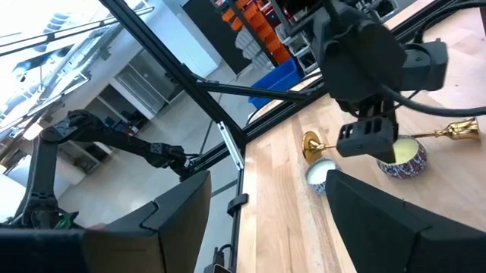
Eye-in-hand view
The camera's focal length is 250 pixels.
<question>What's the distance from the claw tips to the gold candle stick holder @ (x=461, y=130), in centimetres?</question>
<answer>34.2 centimeters.</answer>
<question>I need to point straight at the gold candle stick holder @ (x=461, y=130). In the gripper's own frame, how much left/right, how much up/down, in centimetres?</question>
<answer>Right by 27.1 centimeters, down by 4.5 centimeters.</answer>
